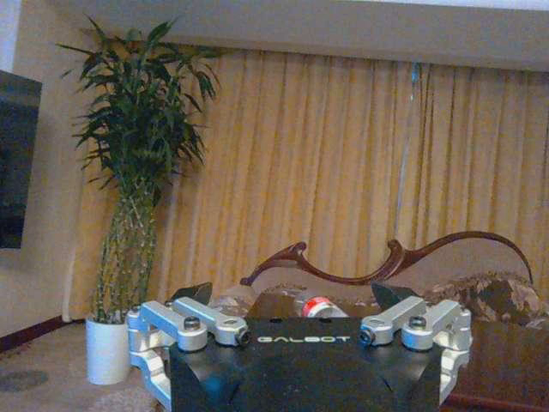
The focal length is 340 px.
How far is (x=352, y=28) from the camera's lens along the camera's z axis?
84.29 inches

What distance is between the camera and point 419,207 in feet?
8.261

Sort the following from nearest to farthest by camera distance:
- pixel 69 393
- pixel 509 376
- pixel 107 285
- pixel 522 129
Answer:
pixel 509 376
pixel 69 393
pixel 107 285
pixel 522 129

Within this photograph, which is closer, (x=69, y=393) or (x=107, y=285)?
(x=69, y=393)

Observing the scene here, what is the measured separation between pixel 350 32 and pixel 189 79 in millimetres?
1283

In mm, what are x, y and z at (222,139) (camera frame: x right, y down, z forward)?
(-417, -558, 2651)

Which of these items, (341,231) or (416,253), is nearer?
(416,253)

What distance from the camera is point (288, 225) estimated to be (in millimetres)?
2588

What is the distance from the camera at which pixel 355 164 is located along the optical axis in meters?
2.572

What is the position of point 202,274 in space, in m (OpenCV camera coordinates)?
(-0.571, 0.495, 2.617)

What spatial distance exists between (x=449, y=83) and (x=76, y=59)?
2.811m

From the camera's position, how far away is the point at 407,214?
251.8 cm

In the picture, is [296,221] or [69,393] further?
[296,221]

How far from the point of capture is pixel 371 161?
2.553 m

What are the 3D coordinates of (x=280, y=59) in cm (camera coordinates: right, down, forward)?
(4.2, -119.1, 265.5)

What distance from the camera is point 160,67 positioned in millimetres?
2073

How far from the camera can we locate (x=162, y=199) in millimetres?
2629

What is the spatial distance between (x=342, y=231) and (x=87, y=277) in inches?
80.11

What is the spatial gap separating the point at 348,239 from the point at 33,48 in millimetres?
2458

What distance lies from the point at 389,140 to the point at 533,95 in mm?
1139

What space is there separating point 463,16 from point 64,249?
121.93 inches

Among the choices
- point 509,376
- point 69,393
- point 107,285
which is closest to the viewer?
point 509,376

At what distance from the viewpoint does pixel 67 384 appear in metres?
1.824
